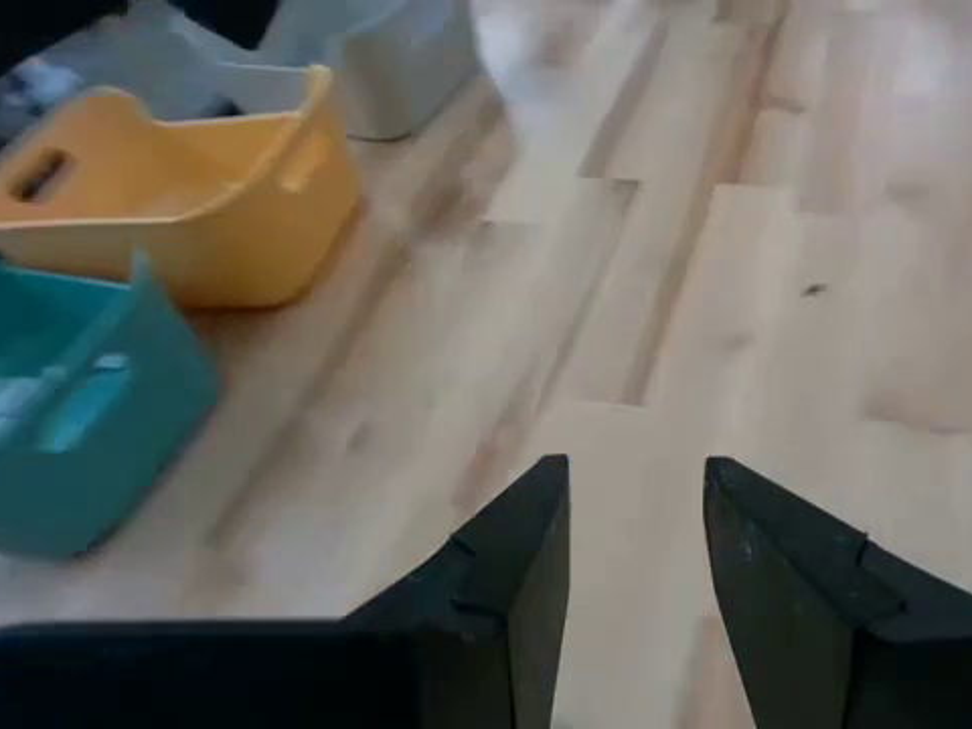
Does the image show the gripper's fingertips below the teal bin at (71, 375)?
Yes.

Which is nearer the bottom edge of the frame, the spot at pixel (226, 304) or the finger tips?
The finger tips are nearer the bottom of the frame than the spot at pixel (226, 304).

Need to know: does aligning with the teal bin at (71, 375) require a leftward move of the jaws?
Yes.

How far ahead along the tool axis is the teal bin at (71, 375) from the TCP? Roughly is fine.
6 in from the fingertips.

